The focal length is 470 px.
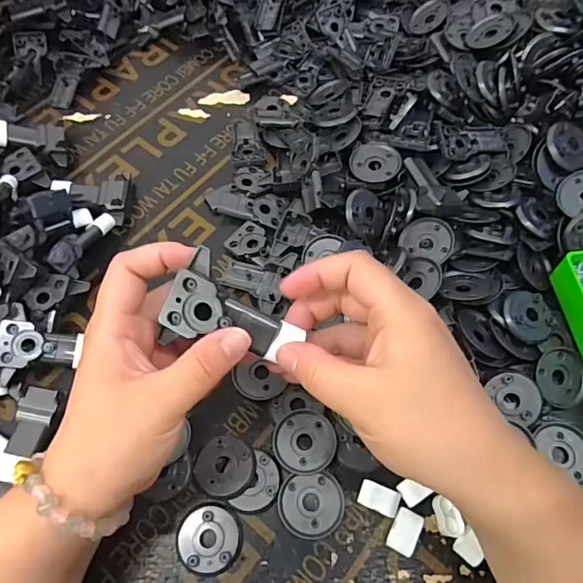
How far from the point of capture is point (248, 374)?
13.86 inches

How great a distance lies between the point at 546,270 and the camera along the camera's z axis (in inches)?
15.43

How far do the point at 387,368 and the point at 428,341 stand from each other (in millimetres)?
23

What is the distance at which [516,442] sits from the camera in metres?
0.214

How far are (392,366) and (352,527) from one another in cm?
15.3

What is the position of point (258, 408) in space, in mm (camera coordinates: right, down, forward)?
(-25, 87, 346)

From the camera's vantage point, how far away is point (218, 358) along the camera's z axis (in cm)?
24.0

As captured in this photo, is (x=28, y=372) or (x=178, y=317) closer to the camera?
(x=178, y=317)

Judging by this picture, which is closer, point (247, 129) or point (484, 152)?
point (484, 152)

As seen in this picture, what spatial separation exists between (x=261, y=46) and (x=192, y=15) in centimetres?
8.2

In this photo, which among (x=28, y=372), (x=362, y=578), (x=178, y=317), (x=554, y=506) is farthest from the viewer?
(x=28, y=372)

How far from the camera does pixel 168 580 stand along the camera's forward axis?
0.976ft

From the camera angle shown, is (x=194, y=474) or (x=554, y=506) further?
(x=194, y=474)

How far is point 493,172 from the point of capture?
40.9cm

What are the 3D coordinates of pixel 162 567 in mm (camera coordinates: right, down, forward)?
(-83, 179, 301)

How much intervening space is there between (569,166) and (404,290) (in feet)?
0.820

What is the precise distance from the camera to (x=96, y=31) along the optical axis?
501mm

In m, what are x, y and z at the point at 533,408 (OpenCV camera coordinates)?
(0.170, 0.083, 0.331)

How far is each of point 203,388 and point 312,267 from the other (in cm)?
8.4

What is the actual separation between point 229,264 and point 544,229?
25.8 cm

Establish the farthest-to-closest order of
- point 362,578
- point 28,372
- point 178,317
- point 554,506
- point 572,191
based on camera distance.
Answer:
point 572,191
point 28,372
point 362,578
point 178,317
point 554,506

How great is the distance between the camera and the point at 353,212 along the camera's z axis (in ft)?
1.241

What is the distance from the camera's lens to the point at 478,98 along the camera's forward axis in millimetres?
407
